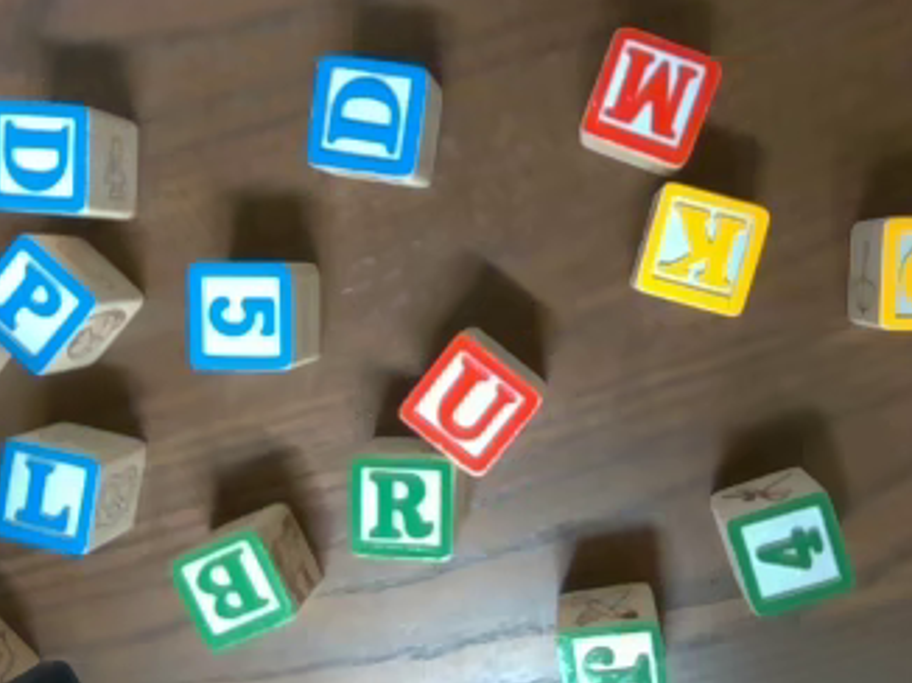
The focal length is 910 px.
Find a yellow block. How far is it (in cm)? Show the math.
Position in the image: (709, 228)
Endpoints: (648, 235), (756, 264)
Apparent size = √((756 − 648)² + (264 − 235)²) = 112 px
Actual size ≈ 3.0 cm
Depth = focal length × actual size / apparent size = 910 × 3.0 / 112 = 24.4 cm
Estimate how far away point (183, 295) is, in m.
0.287
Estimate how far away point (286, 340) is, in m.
0.256
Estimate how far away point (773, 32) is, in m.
0.268
